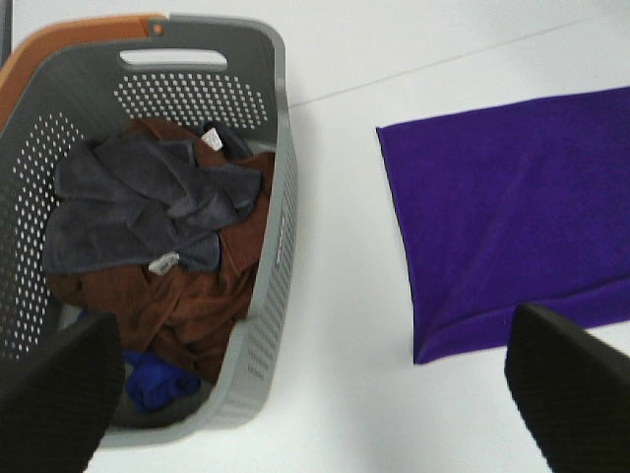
Relative to the hand, does the dark cloth at (136, 204) fall on the left or right? Use a full sentence. The side of the gripper that the dark cloth at (136, 204) is on is the left.
What's the approach-axis offset to the dark cloth at (136, 204) from the fingertips? Use a full sentence. The forward offset of the dark cloth at (136, 204) from the gripper's fingertips along the approach axis is 0.384 metres.
